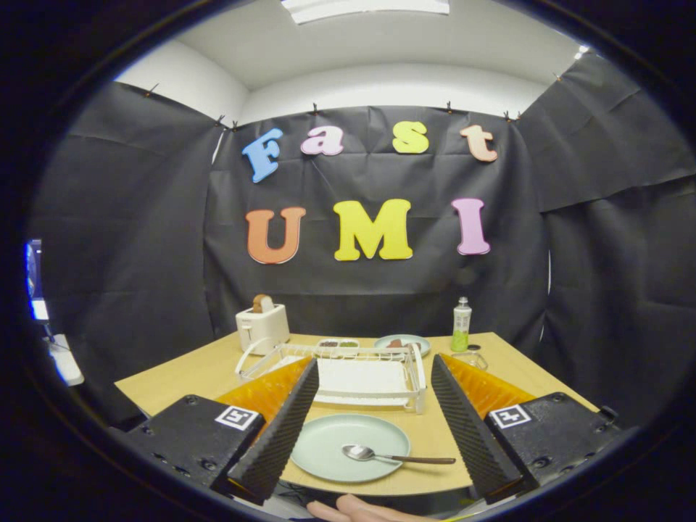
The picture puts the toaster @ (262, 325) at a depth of 678 mm.
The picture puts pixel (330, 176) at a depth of 1034 mm.
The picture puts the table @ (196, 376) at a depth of 452 mm.
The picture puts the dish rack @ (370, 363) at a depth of 602 mm.
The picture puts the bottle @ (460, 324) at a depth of 653 mm.
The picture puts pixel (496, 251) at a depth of 894 mm.
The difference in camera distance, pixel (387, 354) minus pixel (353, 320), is -357 mm.
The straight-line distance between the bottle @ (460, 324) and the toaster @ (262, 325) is 627 mm.
